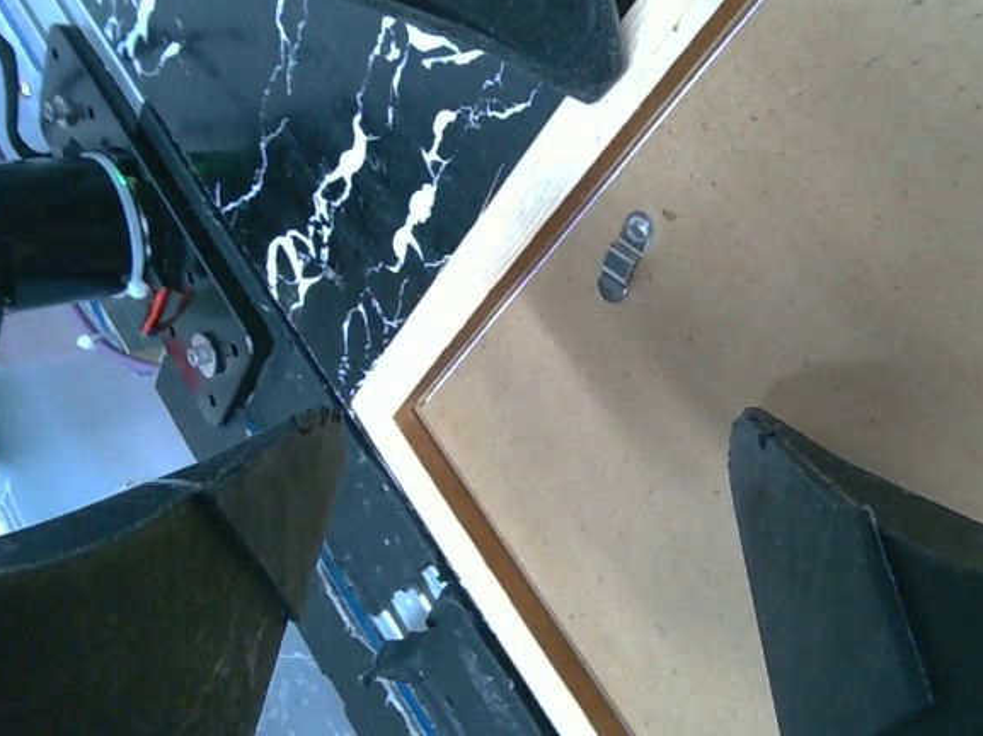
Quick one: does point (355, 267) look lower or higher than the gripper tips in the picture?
higher
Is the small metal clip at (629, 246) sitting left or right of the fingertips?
right
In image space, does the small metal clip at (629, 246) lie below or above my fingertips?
above
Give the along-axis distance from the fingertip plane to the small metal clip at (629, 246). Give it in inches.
1.6
